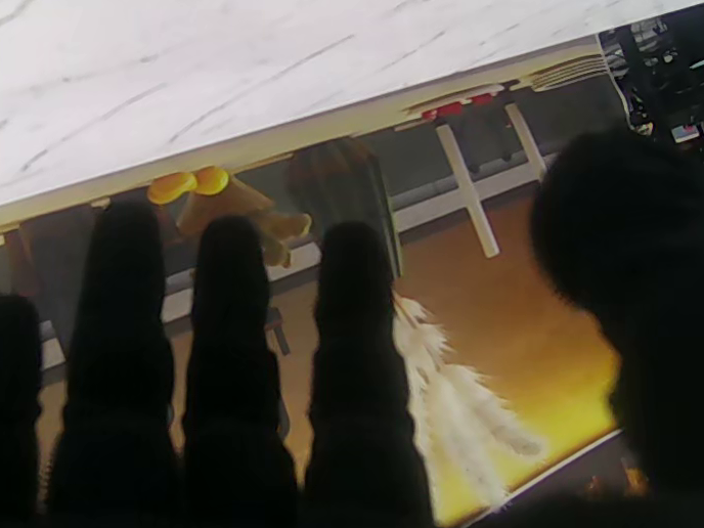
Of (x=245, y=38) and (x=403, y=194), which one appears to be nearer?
(x=245, y=38)

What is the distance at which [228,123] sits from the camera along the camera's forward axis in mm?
323

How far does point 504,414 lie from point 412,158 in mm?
352

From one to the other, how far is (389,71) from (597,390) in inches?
25.15

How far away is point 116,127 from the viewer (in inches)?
10.12

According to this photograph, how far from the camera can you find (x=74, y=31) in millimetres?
163

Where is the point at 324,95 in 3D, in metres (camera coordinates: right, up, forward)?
(-0.018, 0.107, 0.355)

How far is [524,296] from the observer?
2.665 ft

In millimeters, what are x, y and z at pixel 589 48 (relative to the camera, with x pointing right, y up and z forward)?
(354, 329, 919)

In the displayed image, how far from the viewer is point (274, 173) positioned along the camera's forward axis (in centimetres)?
66.6

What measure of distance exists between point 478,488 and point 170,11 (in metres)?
0.694

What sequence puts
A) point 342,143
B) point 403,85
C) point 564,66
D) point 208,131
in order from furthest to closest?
point 564,66 > point 342,143 > point 403,85 > point 208,131

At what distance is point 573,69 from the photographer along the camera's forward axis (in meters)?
0.907

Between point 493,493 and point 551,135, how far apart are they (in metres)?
0.504

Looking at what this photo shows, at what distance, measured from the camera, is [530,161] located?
2.803 ft

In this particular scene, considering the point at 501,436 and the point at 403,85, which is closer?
the point at 403,85

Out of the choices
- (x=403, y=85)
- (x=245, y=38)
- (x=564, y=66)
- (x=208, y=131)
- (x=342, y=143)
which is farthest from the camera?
(x=564, y=66)

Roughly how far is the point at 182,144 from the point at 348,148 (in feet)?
1.333

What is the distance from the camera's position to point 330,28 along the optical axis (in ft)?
0.807

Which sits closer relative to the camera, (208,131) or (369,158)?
(208,131)

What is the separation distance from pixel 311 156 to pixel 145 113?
17.50 inches

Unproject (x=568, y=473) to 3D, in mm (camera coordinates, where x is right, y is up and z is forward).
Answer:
(272, -270, 792)

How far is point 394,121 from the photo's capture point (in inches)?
29.58
